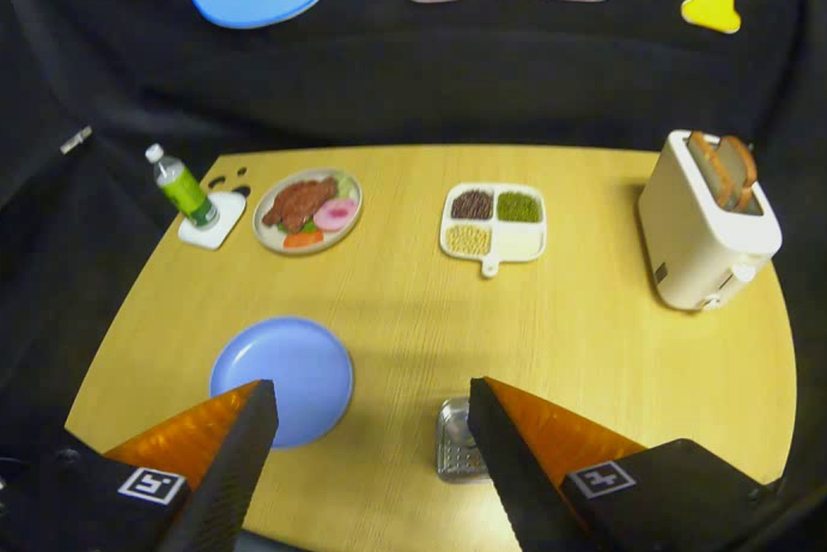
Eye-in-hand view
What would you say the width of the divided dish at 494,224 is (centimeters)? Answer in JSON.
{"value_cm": 16.0}
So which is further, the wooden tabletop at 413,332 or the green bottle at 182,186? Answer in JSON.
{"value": "green bottle"}
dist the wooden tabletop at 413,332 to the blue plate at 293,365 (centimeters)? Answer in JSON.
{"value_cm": 16.4}
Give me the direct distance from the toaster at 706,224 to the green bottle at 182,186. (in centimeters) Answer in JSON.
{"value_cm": 78.2}
